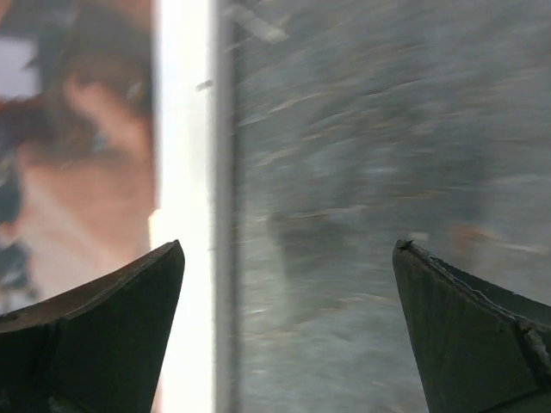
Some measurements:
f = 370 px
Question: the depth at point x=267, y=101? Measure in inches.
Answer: about 7.6 inches

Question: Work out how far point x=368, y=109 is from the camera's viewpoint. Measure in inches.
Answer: about 7.0 inches

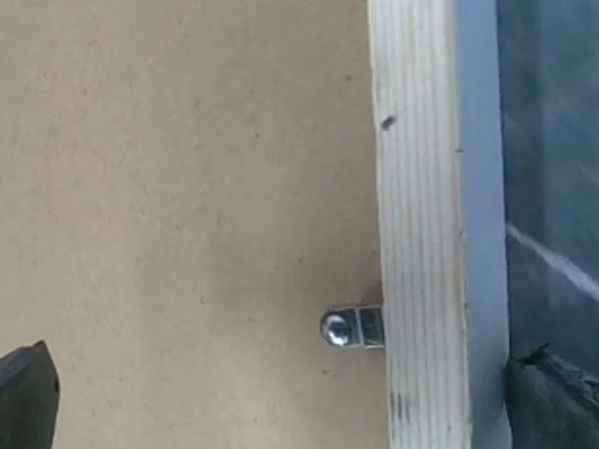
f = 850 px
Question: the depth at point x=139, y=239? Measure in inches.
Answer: about 7.7 inches

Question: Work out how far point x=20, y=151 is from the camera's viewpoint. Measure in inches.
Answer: about 8.4 inches

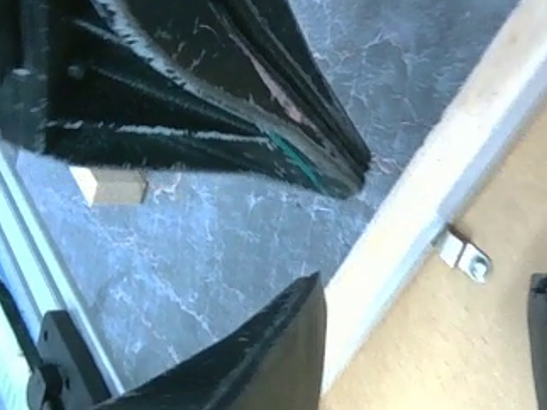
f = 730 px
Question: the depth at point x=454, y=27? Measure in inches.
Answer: about 7.9 inches

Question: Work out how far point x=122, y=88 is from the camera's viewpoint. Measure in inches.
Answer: about 6.9 inches

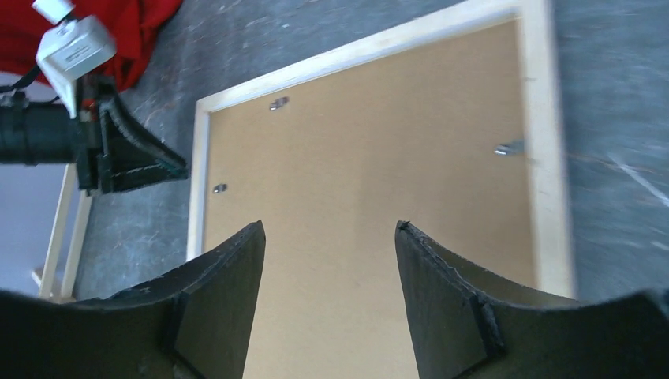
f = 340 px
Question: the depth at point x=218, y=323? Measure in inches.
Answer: about 3.5 inches

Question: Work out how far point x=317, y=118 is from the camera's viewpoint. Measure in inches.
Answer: about 11.9 inches

